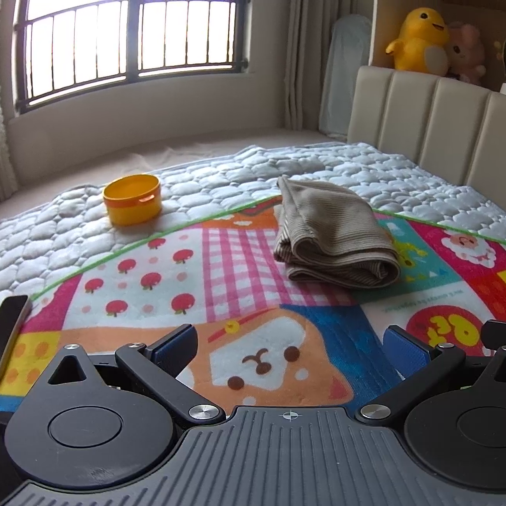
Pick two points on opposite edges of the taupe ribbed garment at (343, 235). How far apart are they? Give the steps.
Actual span ≈ 15.2 cm
Edge pixels: (279, 227), (391, 241)
Span in pixels = √((391 − 279)² + (241 − 227)²) = 113 px
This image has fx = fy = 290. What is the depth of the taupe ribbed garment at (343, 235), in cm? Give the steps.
Depth = focal length × actual span ÷ span in pixels = 290 × 15.2 ÷ 113 = 39.0 cm
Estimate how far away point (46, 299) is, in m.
0.31
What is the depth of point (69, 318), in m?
0.28
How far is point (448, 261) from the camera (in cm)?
44.0
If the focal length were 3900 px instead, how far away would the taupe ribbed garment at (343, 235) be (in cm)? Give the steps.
Depth = focal length × actual span ÷ span in pixels = 3900 × 15.2 ÷ 113 = 524.6 cm
